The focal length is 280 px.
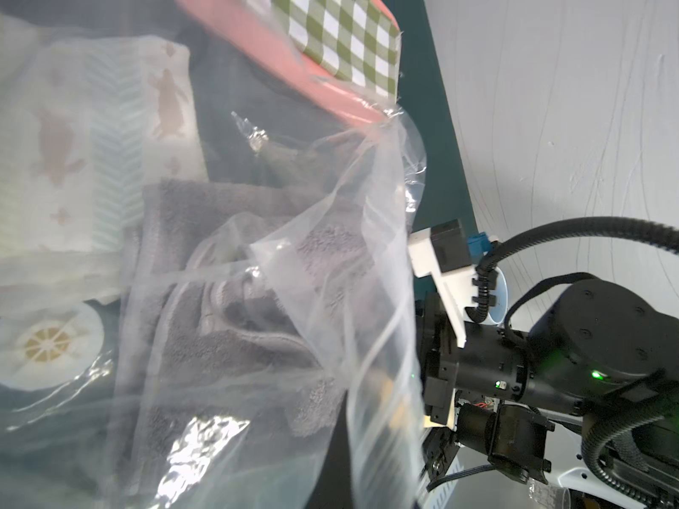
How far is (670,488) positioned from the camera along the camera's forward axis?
176mm

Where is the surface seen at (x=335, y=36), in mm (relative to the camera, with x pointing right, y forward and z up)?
(-4, 372, 269)

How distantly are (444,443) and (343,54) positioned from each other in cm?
56.1

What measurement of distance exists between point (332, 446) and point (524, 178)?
0.646 metres

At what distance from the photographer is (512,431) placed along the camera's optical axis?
0.386m

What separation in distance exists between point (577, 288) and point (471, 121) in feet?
1.694

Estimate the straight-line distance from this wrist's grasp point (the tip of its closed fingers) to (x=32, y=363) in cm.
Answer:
19.1

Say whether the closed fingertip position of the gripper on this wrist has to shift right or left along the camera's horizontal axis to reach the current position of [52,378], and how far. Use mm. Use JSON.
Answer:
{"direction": "left", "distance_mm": 167}

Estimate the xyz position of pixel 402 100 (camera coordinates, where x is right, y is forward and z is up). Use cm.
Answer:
(10.6, 46.4, 24.1)

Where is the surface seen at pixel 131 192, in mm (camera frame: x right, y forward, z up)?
(-131, 191, 37)

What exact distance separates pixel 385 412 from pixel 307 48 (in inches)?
14.35

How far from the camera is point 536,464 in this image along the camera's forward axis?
0.359 m

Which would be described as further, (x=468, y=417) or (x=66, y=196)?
(x=468, y=417)

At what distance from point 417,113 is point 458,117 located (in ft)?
0.594

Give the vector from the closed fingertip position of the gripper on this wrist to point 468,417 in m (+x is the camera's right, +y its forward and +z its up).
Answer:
(0.197, 0.342, -0.192)

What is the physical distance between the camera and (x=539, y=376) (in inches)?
8.12

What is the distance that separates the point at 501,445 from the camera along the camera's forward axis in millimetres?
388

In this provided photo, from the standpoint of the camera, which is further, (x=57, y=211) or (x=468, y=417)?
(x=468, y=417)

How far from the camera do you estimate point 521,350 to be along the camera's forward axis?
0.223 meters

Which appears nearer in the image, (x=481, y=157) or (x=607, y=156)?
(x=607, y=156)

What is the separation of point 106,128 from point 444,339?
26.9 cm

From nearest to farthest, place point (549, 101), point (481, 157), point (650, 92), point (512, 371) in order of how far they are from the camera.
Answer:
1. point (512, 371)
2. point (650, 92)
3. point (549, 101)
4. point (481, 157)

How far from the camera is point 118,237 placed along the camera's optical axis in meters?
0.185

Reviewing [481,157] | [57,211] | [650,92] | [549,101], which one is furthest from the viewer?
[481,157]

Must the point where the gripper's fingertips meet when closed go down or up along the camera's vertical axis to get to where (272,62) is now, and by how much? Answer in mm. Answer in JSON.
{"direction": "up", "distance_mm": 243}

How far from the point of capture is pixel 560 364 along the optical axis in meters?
0.183

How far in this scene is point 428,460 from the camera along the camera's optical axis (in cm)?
43.1
